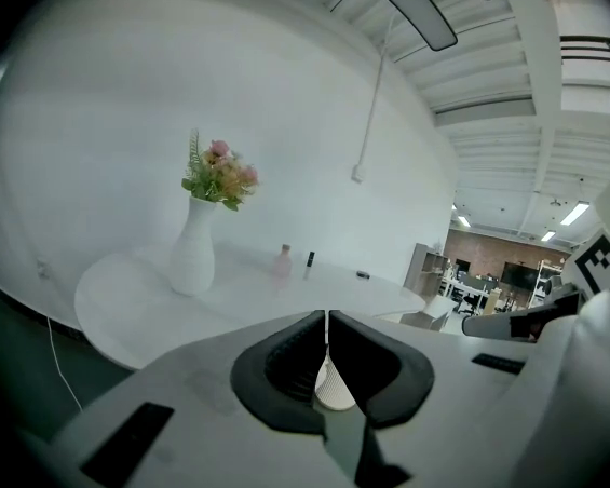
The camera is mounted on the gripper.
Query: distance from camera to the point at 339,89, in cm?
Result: About 73.1 centimeters
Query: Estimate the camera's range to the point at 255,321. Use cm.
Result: About 31.0 centimeters
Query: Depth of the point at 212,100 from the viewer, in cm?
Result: About 52.3 centimeters
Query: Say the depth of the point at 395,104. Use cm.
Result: About 93.0 centimeters
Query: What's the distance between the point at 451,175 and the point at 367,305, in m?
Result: About 2.354 meters
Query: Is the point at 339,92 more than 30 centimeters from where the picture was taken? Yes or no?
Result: Yes
